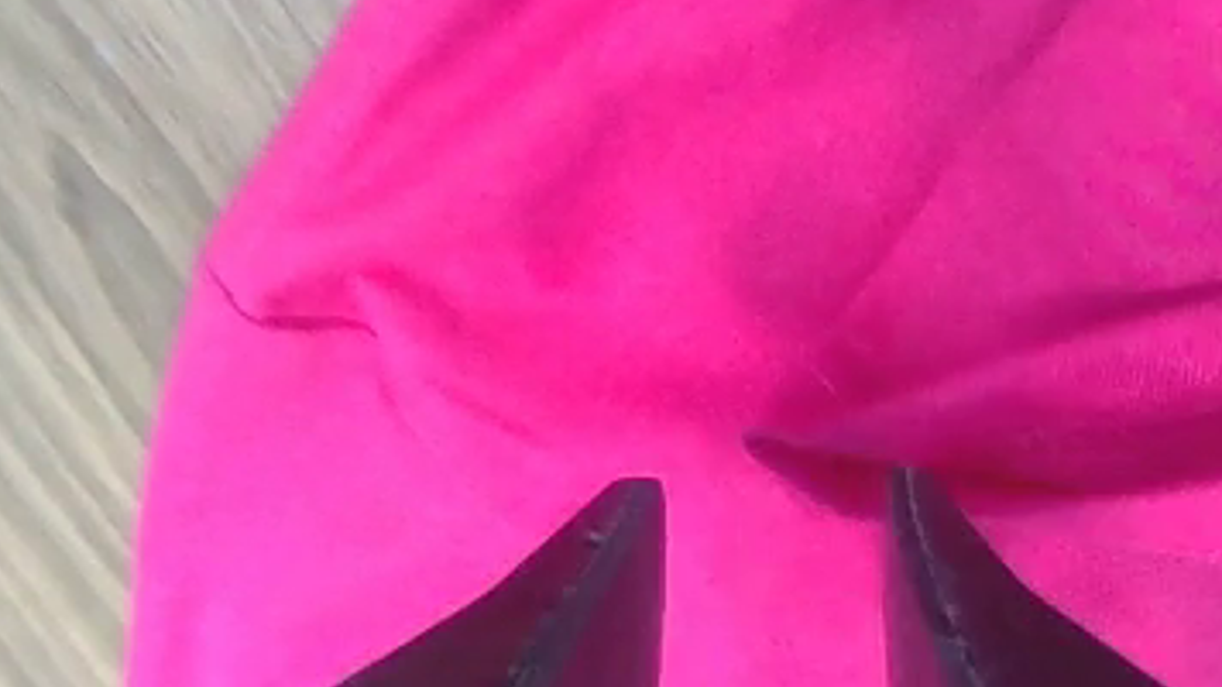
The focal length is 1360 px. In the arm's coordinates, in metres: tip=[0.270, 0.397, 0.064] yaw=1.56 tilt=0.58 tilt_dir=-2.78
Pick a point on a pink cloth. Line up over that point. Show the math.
Pink cloth: at (1203, 22)
Spot straight below the gripper: (818, 419)
Gap right in the picture ≈ 0.043 m
Gap up in the picture ≈ 0.049 m
Picture right, in the arm's axes = (cos(yaw), sin(yaw)) = (cos(1.56), sin(1.56)) = (0.011, 1.000)
Picture up, in the arm's axes = (-sin(yaw), cos(yaw)) = (-1.000, 0.011)
Move = gap right × picture right + gap up × picture up = 0.043 × (0.011, 1.000) + 0.049 × (-1.000, 0.011) = (-0.049, 0.044) m
New position = tip + move = (0.270, 0.397) + (-0.049, 0.044) = (0.221, 0.441) m
Distance to move = √((-0.049)² + 0.044²) = 0.066 m
Lined up already (within 0.02 m)? 0.066 ≥ 0.02, so no
